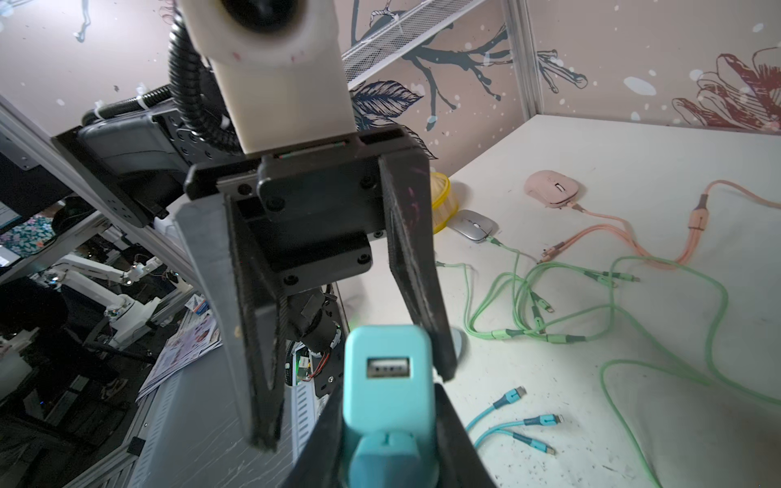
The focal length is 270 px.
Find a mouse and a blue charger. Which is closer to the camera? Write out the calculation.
Mouse: at (554, 188), depth: about 49.6 cm
Blue charger: at (389, 412), depth: about 7.4 cm
Depths: 7.4 < 49.6
Closer to the camera: blue charger
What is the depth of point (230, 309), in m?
0.086
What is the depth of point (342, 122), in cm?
12.5
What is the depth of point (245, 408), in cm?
7.6
